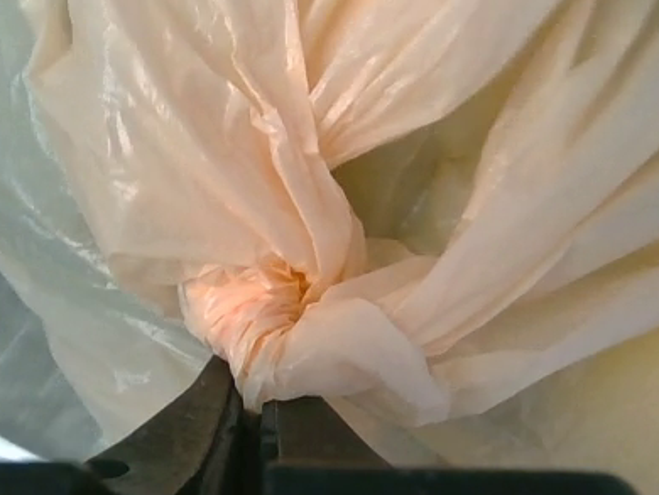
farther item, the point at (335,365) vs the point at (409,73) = The point at (409,73).
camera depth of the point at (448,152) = 21 cm.
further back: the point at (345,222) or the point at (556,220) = The point at (556,220).
